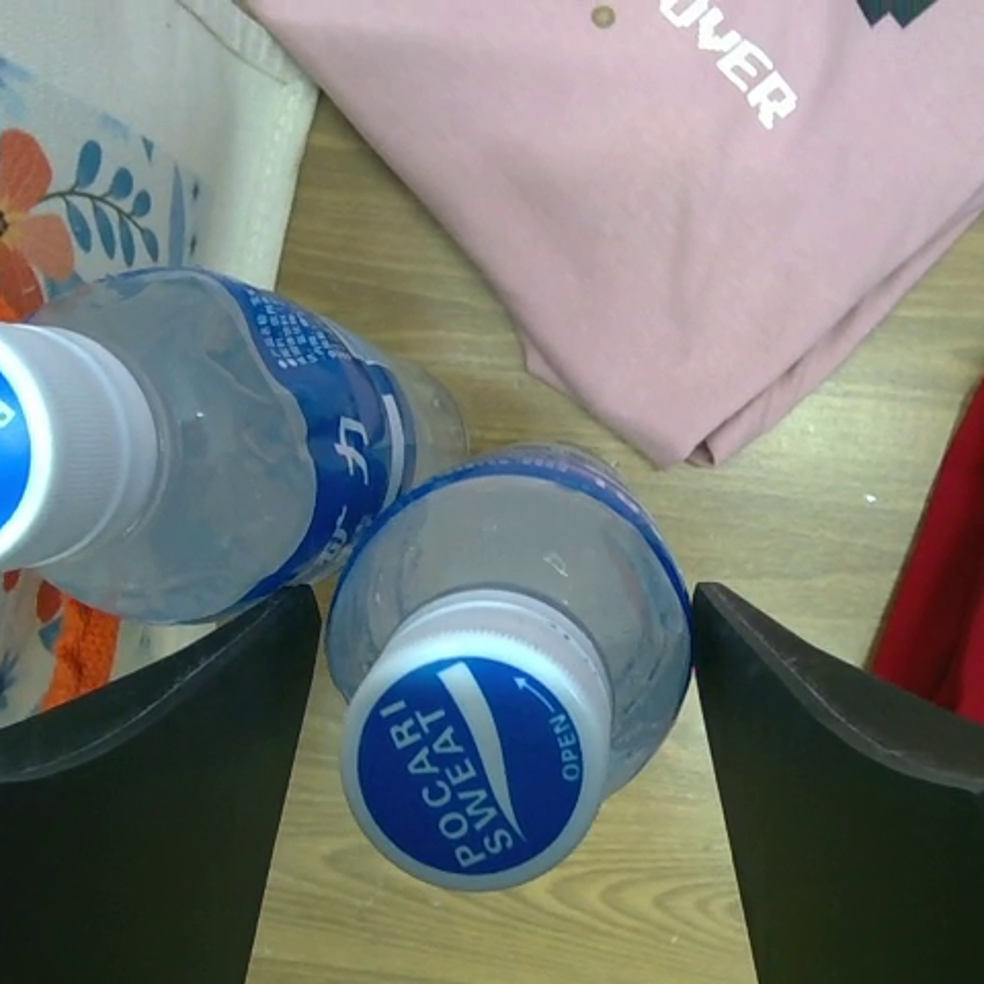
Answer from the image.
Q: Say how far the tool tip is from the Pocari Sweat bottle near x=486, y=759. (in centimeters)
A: 6.4 centimetres
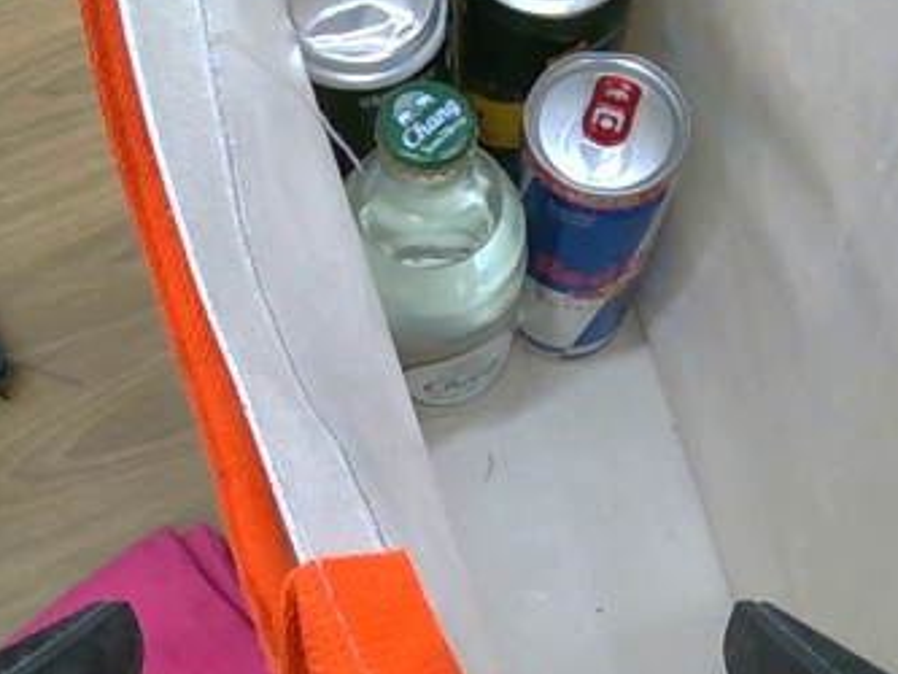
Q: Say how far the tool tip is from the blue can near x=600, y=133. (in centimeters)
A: 22.3 centimetres
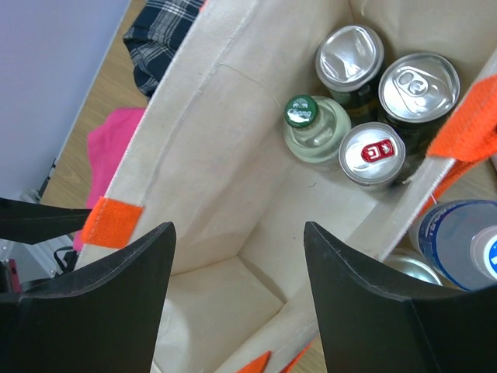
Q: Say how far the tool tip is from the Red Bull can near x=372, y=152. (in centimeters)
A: 15.6 centimetres
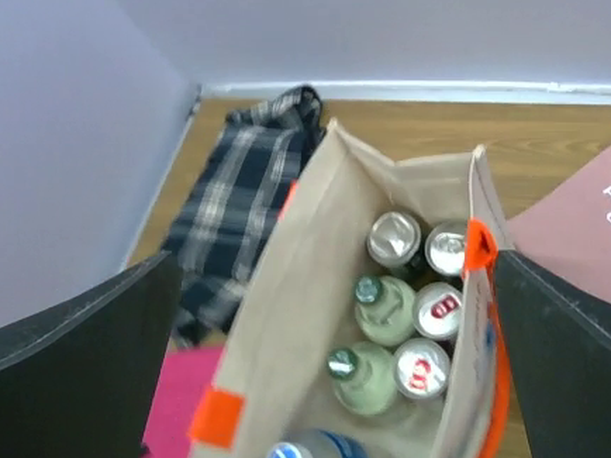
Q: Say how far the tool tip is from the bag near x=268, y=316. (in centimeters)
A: 31.8 centimetres
